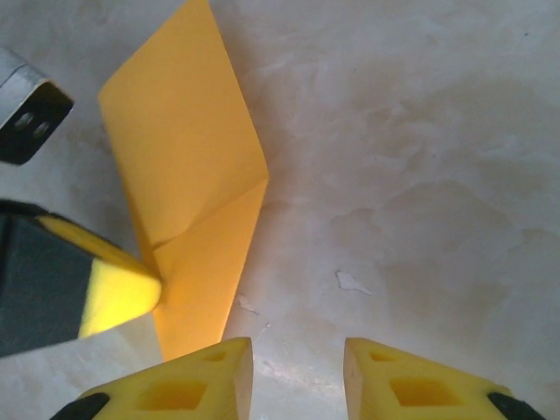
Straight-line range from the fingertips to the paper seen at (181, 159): 0.12 m.
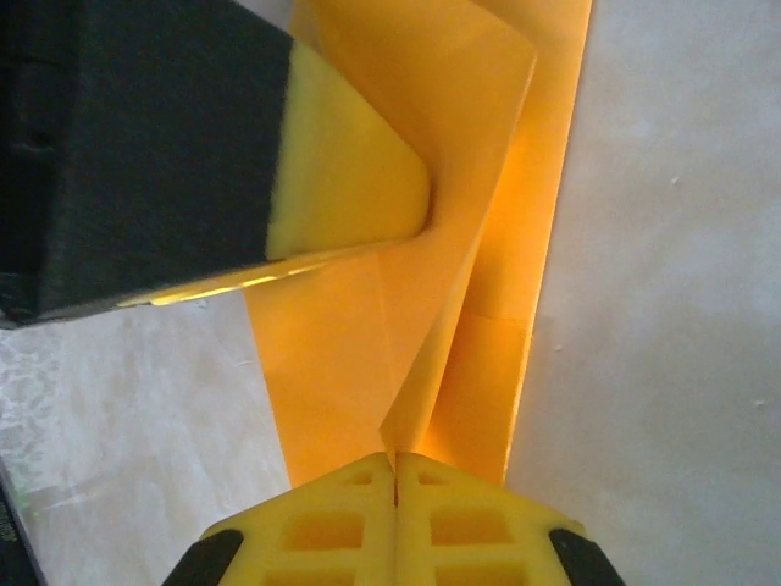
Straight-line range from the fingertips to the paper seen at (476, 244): 0.05 m.
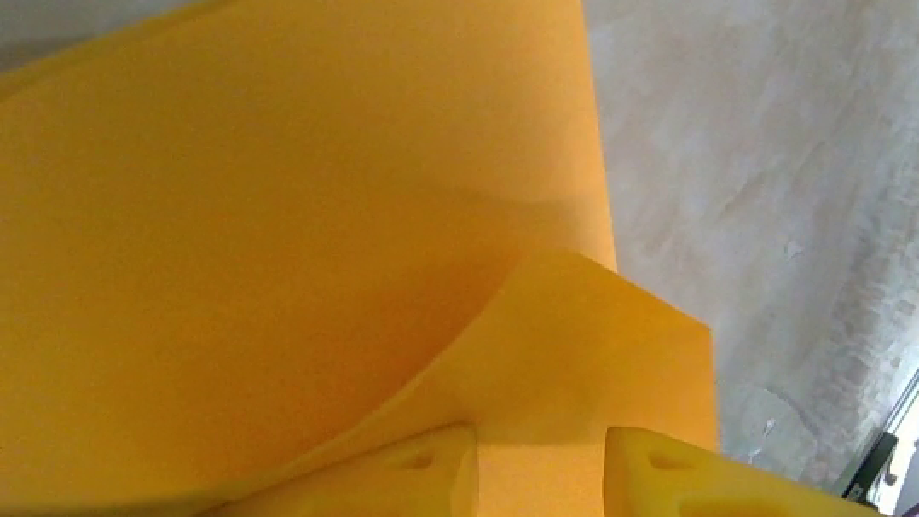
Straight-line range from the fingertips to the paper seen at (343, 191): 0.05 m.
